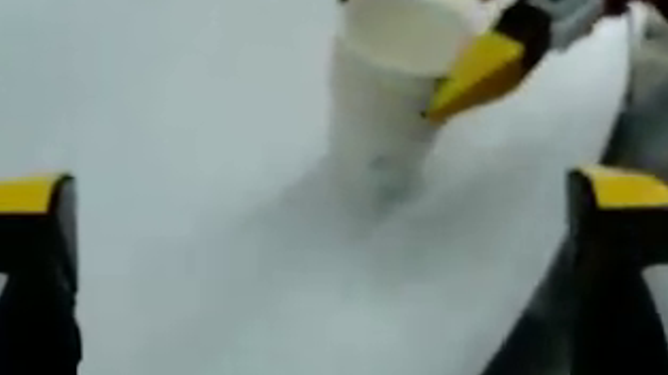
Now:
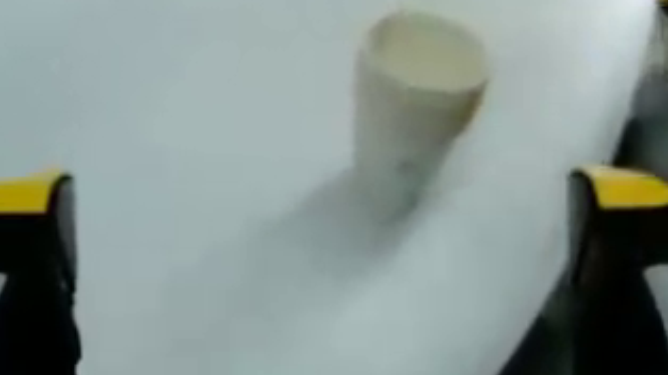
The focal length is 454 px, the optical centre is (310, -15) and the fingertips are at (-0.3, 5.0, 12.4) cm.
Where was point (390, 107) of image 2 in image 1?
[368, 97]
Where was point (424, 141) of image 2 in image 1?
[404, 133]
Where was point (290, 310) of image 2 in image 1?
[272, 302]
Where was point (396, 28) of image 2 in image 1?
[377, 14]
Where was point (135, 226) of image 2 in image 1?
[120, 214]
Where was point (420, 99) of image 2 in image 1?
[398, 88]
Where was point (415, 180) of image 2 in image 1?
[396, 173]
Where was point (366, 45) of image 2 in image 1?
[345, 33]
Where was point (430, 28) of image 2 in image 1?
[412, 14]
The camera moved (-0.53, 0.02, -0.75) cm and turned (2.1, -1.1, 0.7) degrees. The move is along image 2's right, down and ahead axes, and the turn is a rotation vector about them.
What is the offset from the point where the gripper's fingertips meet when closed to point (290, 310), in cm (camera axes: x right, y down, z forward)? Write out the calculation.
In image 1: (272, 302)
Lens distortion: too large to triangulate
Depth ~ 20.0 cm
Right of the camera ~ -1.1 cm
Down from the camera ~ 17.6 cm
From the fingertips = (right, down, depth) - fingertips = (-1.1, 17.6, 20.0) - (-0.3, 5.0, 12.4) = (-0.8, 12.6, 7.6) cm
Between the fingers? no
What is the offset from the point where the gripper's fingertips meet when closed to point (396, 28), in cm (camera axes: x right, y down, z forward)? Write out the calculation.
In image 1: (377, 14)
Lens distortion: small
With the camera's turn undone = (377, 14) rotated by (-2.1, 1.1, -0.7) degrees = (387, 30)
Parallax in x = 387 - 396 = -9 px, too small to triangulate
Depth ~ 25.9 cm
Right of the camera = (x - centre x) * depth / focal length = (396 - 310) * 25.9 / 454 = 4.9 cm
Down from the camera = (y - centre y) * depth / focal length = (28 - (-15)) * 25.9 / 454 = 2.5 cm
From the fingertips = (right, down, depth) - fingertips = (4.9, 2.5, 25.9) - (-0.3, 5.0, 12.4) = (5.2, -2.5, 13.5) cm
Between the fingers? no
